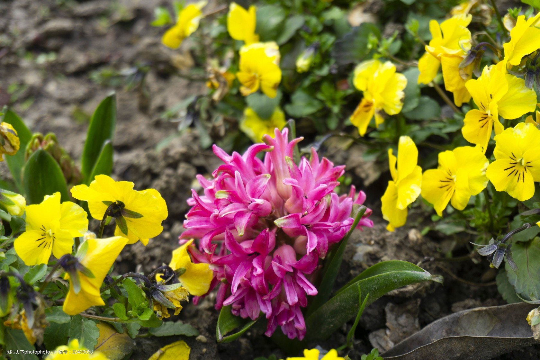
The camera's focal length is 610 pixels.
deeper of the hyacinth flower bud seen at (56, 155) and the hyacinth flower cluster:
The hyacinth flower bud.
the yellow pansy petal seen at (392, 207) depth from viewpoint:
12.2 in.
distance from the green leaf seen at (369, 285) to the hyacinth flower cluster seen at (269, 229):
2.2 in.
